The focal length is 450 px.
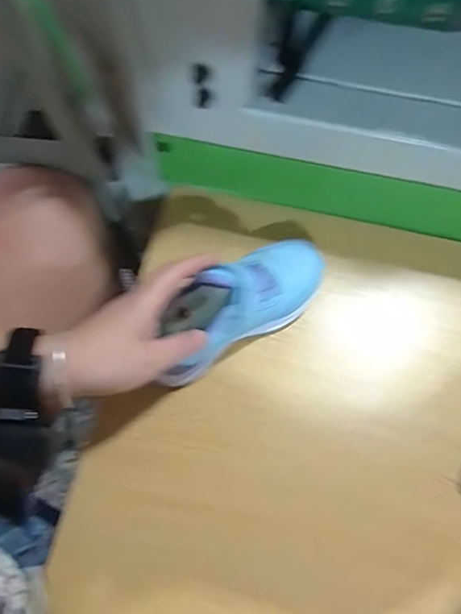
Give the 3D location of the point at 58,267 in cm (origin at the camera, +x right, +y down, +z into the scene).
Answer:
(-16.6, -3.8, 43.4)

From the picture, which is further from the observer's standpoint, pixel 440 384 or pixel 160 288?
pixel 440 384

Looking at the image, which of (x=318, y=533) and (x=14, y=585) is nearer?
(x=14, y=585)

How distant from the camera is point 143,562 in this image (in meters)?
0.392

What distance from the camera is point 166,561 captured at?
394mm

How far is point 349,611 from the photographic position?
0.380 m

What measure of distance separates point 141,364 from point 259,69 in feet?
0.896

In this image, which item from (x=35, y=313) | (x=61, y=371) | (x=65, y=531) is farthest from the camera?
(x=35, y=313)

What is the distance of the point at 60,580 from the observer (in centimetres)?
37.6

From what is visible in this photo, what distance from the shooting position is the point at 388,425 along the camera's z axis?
433 mm

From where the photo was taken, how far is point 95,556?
15.23 inches

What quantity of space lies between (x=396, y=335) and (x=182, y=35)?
0.336 metres

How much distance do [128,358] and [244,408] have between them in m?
0.148

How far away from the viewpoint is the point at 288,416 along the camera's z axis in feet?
1.430

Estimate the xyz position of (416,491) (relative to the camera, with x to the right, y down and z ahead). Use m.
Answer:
(0.169, 0.168, 0.410)

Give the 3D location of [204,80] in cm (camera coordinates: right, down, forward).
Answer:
(-2.1, -18.2, 36.7)

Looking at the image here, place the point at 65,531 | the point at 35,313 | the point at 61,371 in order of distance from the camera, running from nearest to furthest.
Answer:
1. the point at 61,371
2. the point at 65,531
3. the point at 35,313

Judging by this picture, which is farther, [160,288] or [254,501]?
[254,501]

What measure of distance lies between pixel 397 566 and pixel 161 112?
0.455 meters

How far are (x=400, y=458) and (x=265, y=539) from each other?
0.144m

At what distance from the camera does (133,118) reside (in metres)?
0.426

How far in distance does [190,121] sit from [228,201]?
11.0 cm

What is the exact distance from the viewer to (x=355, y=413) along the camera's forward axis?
43.7 cm
